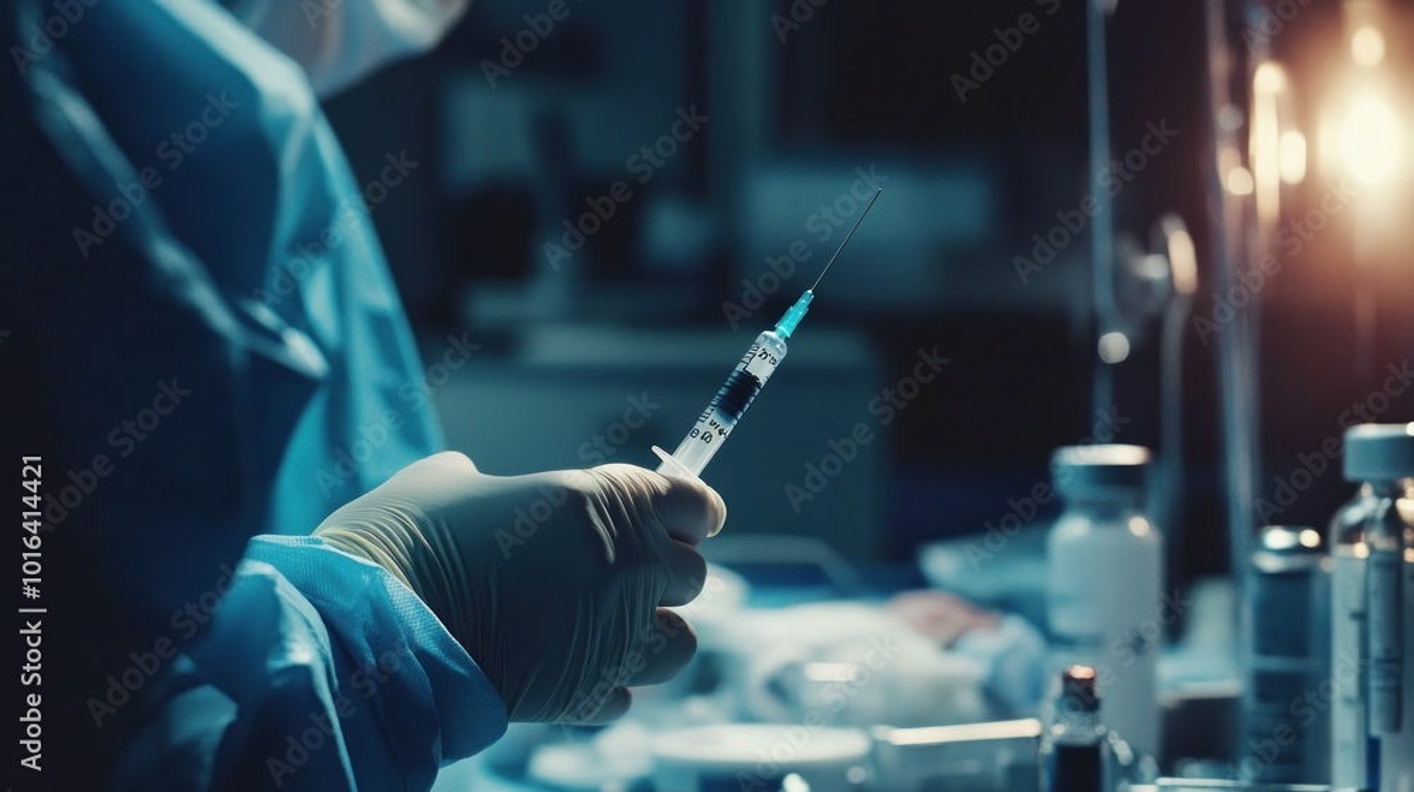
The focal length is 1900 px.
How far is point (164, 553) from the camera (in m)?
0.460
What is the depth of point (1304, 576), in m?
0.575
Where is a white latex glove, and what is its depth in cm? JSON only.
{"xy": [545, 574], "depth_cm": 52.9}
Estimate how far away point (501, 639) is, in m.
0.533
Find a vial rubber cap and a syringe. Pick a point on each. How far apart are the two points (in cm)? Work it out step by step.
Vial rubber cap: pixel (1099, 468), depth ~ 60.4 cm
Syringe: pixel (744, 381), depth ~ 56.9 cm
Gap in the image plane ~ 11.7 cm
Depth gap = 60.4 - 56.9 = 3.5 cm
Total distance = sqrt(gap in the image plane**2 + depth gap**2) = sqrt(11.7**2 + 3.5**2) = 12.2 cm
